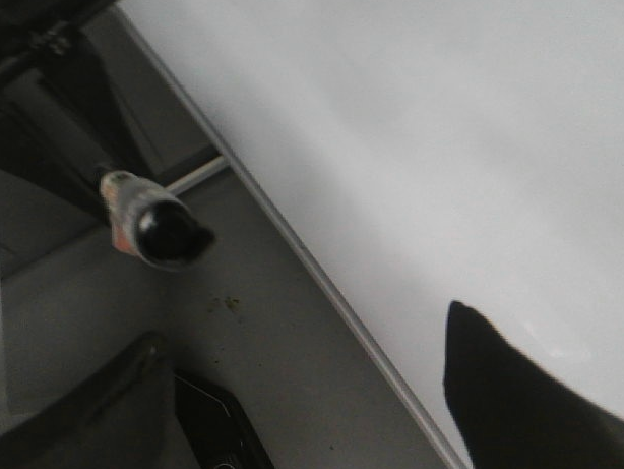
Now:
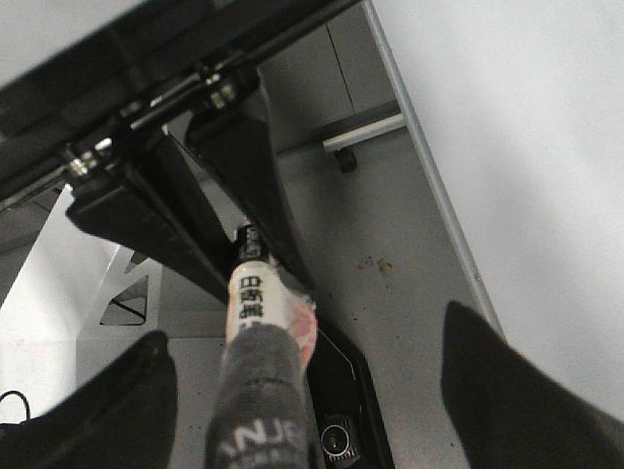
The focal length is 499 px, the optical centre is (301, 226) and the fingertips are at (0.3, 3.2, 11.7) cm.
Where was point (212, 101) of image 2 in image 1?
[53, 49]
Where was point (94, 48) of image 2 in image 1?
out of view
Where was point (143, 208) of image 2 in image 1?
[19, 133]
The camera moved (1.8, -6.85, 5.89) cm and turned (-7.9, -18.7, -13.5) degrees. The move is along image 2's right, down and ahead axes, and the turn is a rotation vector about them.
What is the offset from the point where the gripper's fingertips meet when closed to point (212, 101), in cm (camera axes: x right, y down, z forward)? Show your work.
Same point in image 1: (53, 49)
Lens distortion: small
Corrected for the turn = (53, 49) rotated by (7.9, 18.7, 13.5) degrees = (276, -47)
Parallax in y = -47 − 101 = -148 px
Pixels from centre = -47 − 226 = -273 px
Depth = (focal length × move down − pixels from centre × move ahead) ÷ parallax = (499 × (-6.85) − (-273) × 5.89) ÷ (-148) = (-3418.15 − (-1607.97)) ÷ (-148) = -1810.18 ÷ (-148) = 12.2 cm
Right of the camera = (x − centre x) × depth ÷ focal length = (212 − 301) × 12.2 ÷ 499 = -2.2 cm
Down from the camera = (y − centre y) × depth ÷ focal length = (101 − 226) × 12.2 ÷ 499 = -3.1 cm
From the fingertips = (right, down, depth) − fingertips = (-2.2, -3.1, 12.2) − (0.3, 3.2, 11.7) = (-2.5, -6.3, 0.5) cm
Is that point where the fingertips would close? no
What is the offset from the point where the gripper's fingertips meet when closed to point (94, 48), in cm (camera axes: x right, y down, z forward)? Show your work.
Same point in image 1: out of view, so can't triangulate
Estimated depth ≈ 10.9 cm
Right of the camera = (x − centre x) × depth ÷ focal length = (94 − 301) × 10.9 ÷ 499 = -4.5 cm
Down from the camera = (y − centre y) × depth ÷ focal length = (48 − 226) × 10.9 ÷ 499 = -3.9 cm
From the fingertips = (right, down, depth) − fingertips = (-4.5, -3.9, 10.9) − (0.3, 3.2, 11.7) = (-4.8, -7.1, -0.8) cm
Is that point where the fingertips would close? no
